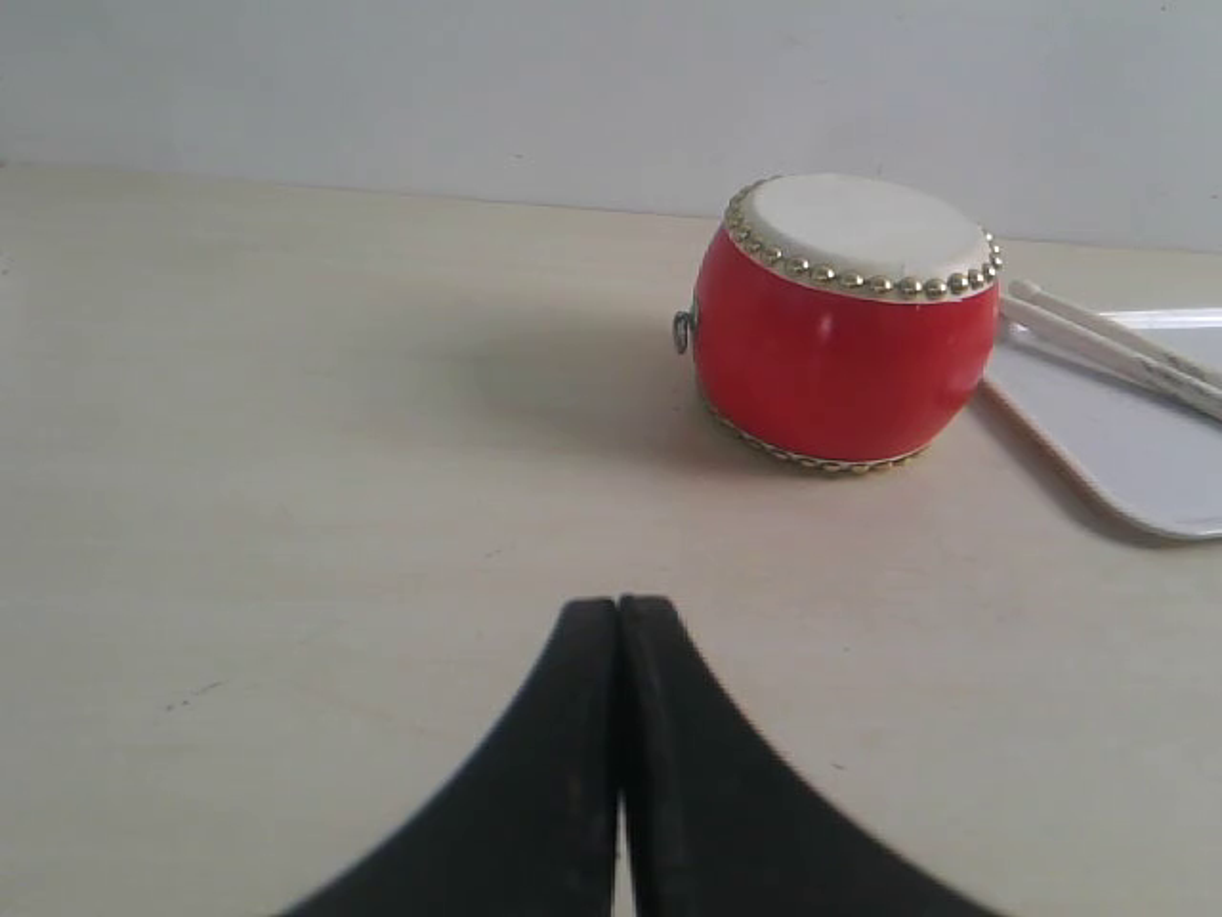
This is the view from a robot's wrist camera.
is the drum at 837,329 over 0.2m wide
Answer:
No
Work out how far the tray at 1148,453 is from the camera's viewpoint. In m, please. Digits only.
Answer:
0.472
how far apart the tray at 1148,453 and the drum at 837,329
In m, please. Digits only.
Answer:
0.203
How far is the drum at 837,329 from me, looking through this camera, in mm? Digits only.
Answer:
385
